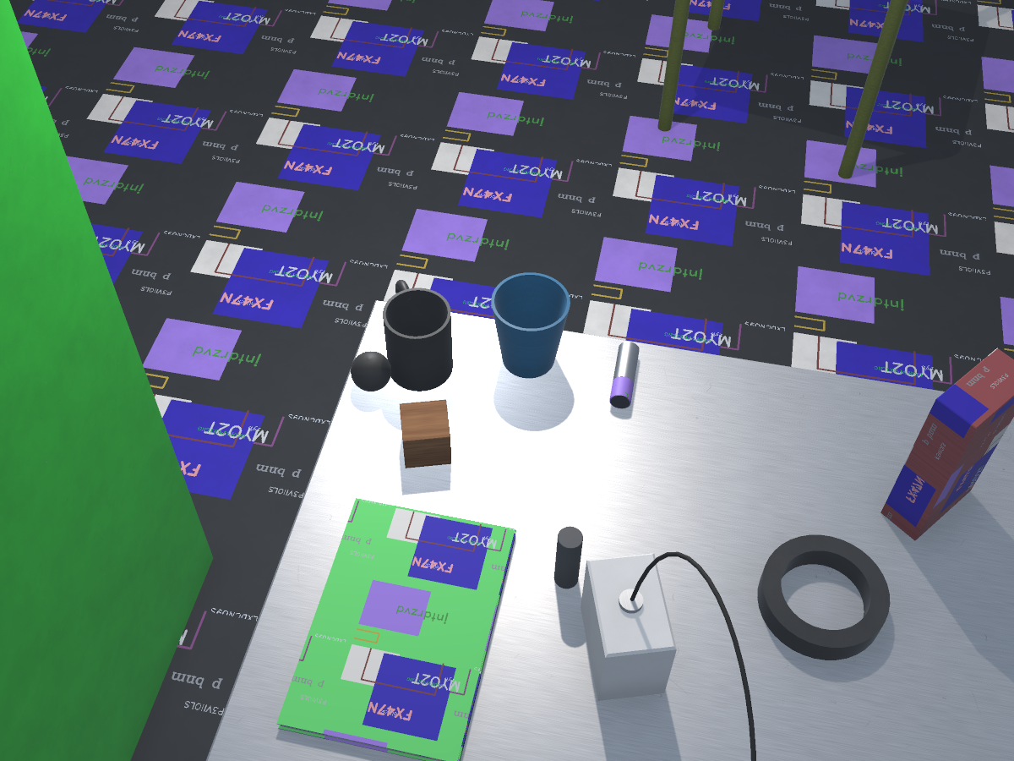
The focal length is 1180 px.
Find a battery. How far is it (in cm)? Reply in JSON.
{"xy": [624, 375], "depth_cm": 115.6}
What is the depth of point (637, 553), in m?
1.05
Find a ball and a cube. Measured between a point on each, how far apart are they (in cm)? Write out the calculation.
Ball: at (371, 371), depth ≈ 113.6 cm
Cube: at (425, 434), depth ≈ 108.0 cm
Offset across the image ≈ 8.1 cm
Depth offset = 113.6 - 108.0 = 5.6 cm
Distance = sqrt(offset across the image^2 + depth offset^2) = sqrt(8.1^2 + 5.6^2) = 9.8 cm
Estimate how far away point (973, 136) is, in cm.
245.0
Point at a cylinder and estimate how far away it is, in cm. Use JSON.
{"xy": [568, 557], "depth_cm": 99.0}
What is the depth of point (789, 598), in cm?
102.9
